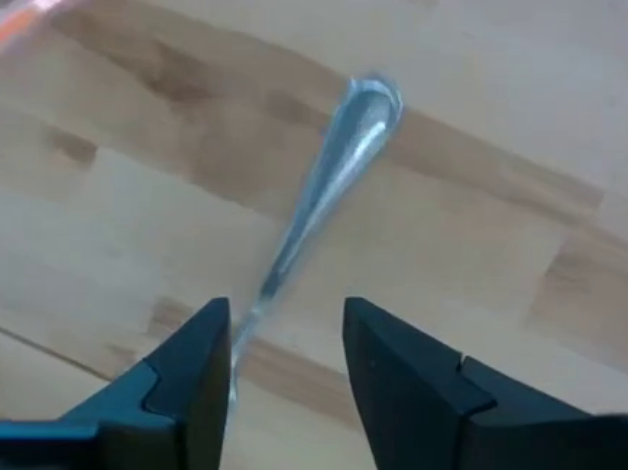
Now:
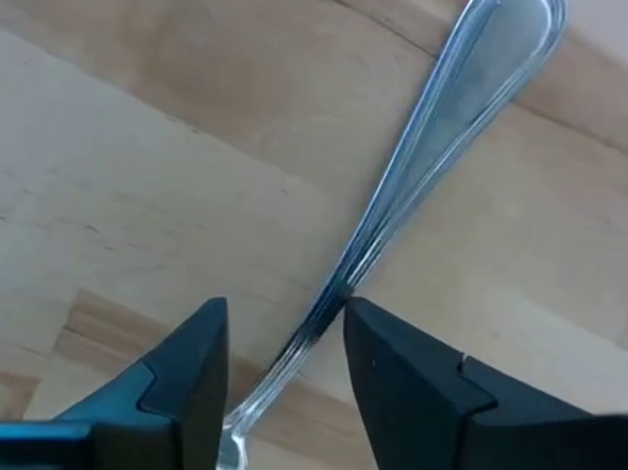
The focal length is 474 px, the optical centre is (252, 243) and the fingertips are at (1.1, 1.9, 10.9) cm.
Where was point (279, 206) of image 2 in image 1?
[264, 236]
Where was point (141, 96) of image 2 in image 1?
[194, 182]
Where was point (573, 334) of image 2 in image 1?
[486, 318]
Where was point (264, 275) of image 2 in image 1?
[256, 277]
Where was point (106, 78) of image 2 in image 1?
[175, 174]
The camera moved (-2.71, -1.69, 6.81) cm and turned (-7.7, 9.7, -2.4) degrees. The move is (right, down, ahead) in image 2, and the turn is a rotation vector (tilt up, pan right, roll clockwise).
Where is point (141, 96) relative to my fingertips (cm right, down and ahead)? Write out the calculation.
In image 1: (194, 182)
Lens distortion: small
With the camera's turn undone = (194, 182) rotated by (7.7, -9.7, 2.4) degrees = (111, 108)
Parallax in x = 111 - 141 = -30 px
Pixels from centre = 111 - 252 = -141 px
Depth = (focal length * move right - pixels from centre * move ahead) / parallax = (474 * (-2.71) - (-141) * 6.81) / (-30) = (-1284.54 - (-960.21)) / (-30) = -324.33 / (-30) = 10.8 cm
Right of the camera = (x - centre x) * depth / focal length = (141 - 252) * 10.8 / 474 = -2.5 cm
Down from the camera = (y - centre y) * depth / focal length = (96 - 243) * 10.8 / 474 = -3.3 cm
Offset = (right, down, depth) - fingertips = (-2.5, -3.3, 10.8) - (1.1, 1.9, 10.9) = (-3.6, -5.2, -0.1) cm
Would the fingertips close on that exact spot? no
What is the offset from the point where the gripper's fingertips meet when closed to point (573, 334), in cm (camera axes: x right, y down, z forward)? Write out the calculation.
In image 1: (486, 318)
Lens distortion: small
With the camera's turn undone = (486, 318) rotated by (7.7, -9.7, 2.4) degrees = (389, 258)
Parallax in x = 389 - 573 = -184 px
Pixels from centre = 389 - 252 = 137 px
Depth = (focal length * move right - pixels from centre * move ahead) / parallax = (474 * (-2.71) - 137 * 6.81) / (-184) = (-1284.54 - 932.97) / (-184) = -2217.51 / (-184) = 12.1 cm
Right of the camera ≈ 8.4 cm
Down from the camera ≈ 2.4 cm
Offset = (right, down, depth) - fingertips = (8.4, 2.4, 12.1) - (1.1, 1.9, 10.9) = (7.3, 0.5, 1.2) cm
Would the fingertips close on that exact spot? no
